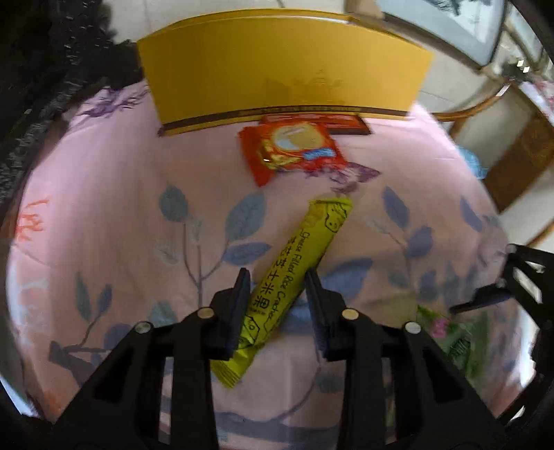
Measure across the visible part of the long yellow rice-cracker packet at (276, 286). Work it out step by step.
True size ≈ 2.2 cm
Endpoints: (263, 277), (296, 299)
Apparent size = sqrt((296 - 263)^2 + (299 - 277)^2) = 40 px
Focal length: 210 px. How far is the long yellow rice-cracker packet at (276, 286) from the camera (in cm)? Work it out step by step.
Depth = focal length * true size / apparent size = 210 * 2.2 / 40 = 11.6 cm
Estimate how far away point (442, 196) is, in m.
0.17
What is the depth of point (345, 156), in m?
0.19
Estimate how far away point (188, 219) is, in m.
0.15
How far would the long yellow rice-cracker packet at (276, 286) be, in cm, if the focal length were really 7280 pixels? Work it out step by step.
Depth = focal length * true size / apparent size = 7280 * 2.2 / 40 = 400.4 cm
